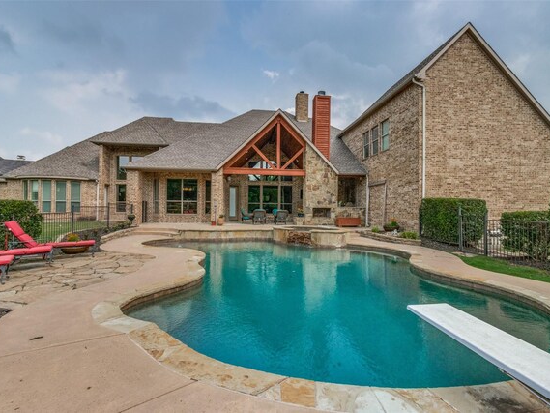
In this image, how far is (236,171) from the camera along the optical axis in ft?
54.5

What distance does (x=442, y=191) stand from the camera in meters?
12.7

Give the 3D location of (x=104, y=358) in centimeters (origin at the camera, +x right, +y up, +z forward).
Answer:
(-164, -146, 271)

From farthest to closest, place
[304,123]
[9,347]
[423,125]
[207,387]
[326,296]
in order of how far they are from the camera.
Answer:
[304,123] → [423,125] → [326,296] → [9,347] → [207,387]

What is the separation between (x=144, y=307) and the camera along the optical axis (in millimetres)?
4747

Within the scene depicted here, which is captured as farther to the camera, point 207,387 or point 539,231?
point 539,231

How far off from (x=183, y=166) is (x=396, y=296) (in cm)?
1394

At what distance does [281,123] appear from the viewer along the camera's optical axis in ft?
54.2

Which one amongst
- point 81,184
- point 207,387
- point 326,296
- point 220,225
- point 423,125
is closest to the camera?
point 207,387

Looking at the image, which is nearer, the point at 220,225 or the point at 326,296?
the point at 326,296

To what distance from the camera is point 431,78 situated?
41.6 feet

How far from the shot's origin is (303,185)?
17.4 metres

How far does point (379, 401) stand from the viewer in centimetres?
215

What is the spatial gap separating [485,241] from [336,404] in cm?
954

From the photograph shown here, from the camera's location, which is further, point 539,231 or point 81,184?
point 81,184

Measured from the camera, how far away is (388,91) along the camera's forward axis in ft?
55.0

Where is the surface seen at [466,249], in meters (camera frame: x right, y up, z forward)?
(7.11, -1.57, 10.00)

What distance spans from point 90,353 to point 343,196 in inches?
746

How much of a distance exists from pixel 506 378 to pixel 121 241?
12.2 m

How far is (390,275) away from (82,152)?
2375cm

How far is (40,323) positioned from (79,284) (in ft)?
6.44

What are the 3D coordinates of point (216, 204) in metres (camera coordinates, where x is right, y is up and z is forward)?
(-3.49, 0.12, 16.51)

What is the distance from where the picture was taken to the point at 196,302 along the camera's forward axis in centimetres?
533
